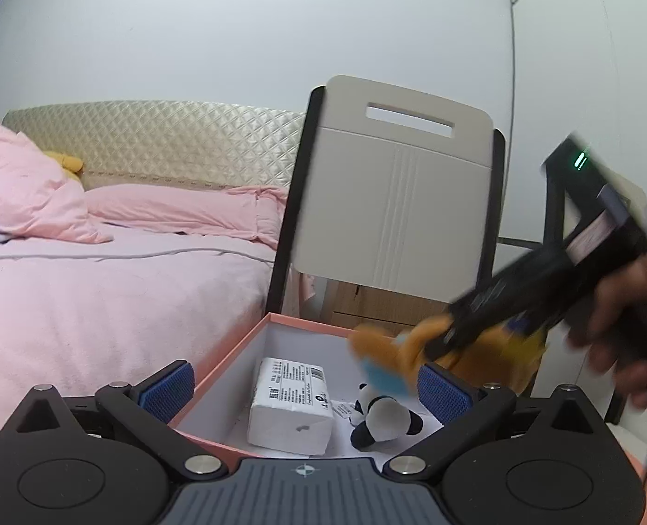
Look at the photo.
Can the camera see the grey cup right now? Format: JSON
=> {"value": false}
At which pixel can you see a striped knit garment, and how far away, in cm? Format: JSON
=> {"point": null, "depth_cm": null}
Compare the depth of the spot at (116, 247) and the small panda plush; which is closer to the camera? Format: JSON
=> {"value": "small panda plush"}
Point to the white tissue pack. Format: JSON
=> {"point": [292, 406]}
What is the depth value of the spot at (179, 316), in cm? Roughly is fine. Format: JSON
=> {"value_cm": 29}
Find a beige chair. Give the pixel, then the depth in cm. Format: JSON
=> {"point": [397, 202], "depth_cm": 53}
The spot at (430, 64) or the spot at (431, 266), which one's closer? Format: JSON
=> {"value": "spot at (431, 266)"}
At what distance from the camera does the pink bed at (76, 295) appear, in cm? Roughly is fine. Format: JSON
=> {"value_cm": 22}
